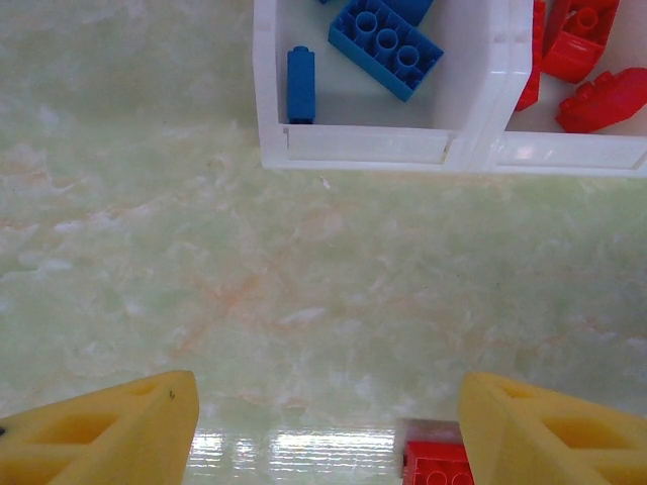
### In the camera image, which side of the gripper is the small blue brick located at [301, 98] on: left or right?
Left.

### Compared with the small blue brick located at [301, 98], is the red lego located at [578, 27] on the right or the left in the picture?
Right.

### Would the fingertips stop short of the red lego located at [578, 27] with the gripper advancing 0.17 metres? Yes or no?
Yes.

